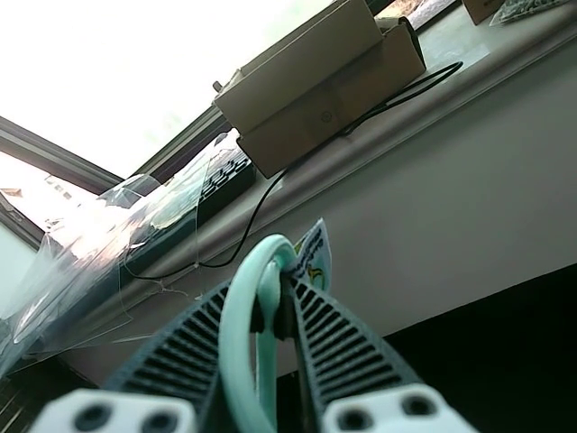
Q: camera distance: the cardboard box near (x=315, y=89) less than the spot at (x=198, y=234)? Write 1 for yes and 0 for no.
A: 1
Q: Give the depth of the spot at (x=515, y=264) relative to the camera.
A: I'd say 45.5 cm.
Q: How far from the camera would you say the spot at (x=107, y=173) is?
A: Roughly 85.0 cm from the viewpoint.
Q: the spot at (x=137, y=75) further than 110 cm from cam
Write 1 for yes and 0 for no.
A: 0
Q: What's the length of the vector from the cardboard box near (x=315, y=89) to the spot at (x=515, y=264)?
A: roughly 29.5 cm
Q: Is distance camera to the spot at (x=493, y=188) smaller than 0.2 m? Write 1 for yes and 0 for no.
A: 0
